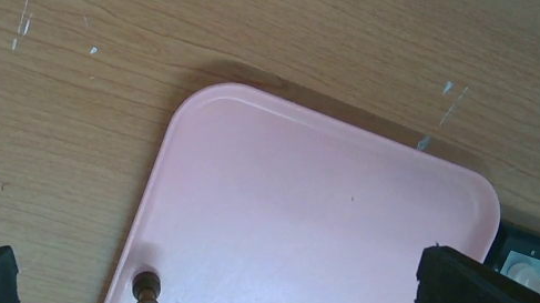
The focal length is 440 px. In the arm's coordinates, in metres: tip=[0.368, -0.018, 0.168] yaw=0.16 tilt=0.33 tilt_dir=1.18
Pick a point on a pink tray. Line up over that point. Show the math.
Pink tray: at (286, 221)
Where the gripper would land: (171, 141)
Offset right in the image ~ 0.069 m
Offset up in the image ~ -0.054 m
Image right, in the arm's axes = (cos(yaw), sin(yaw)) = (cos(0.16), sin(0.16)) = (0.987, 0.159)
Image up, in the arm's axes = (-sin(yaw), cos(yaw)) = (-0.159, 0.987)
Move = offset right * image right + offset up * image up = 0.069 * (0.987, 0.159) + (-0.054) * (-0.159, 0.987) = (0.077, -0.042) m
Goal = tip + move = (0.368, -0.018) + (0.077, -0.042) = (0.445, -0.060) m
Length of the move = sqrt(0.077**2 + (-0.042)**2) = 0.088 m
Lined up already (within 0.02 m)? 0.088 >= 0.02, so no
